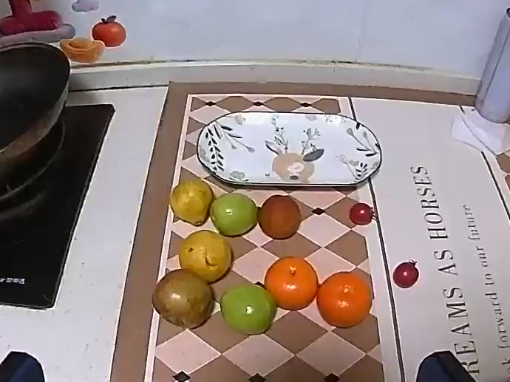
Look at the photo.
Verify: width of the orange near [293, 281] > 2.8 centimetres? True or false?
True
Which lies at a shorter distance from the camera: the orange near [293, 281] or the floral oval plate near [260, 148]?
The orange
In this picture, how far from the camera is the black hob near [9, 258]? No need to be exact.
59 centimetres
